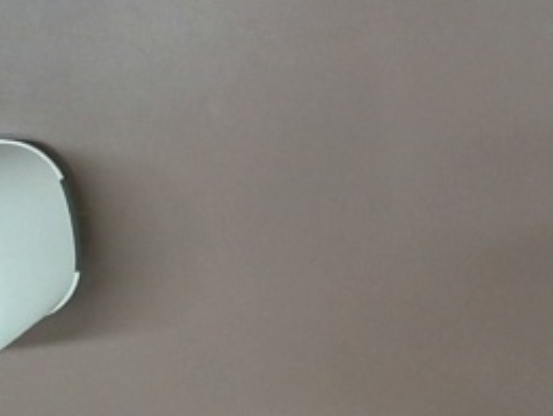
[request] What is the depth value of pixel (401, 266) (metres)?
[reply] Roughly 0.617 metres.
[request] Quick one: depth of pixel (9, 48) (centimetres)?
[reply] Pixel (9, 48) sits about 61.9 centimetres away.
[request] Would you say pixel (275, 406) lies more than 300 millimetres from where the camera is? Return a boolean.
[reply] true
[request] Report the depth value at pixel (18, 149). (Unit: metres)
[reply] Looks like 0.611 metres.
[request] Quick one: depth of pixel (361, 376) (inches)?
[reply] The depth is 25.1 inches.
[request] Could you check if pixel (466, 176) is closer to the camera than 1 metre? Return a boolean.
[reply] true
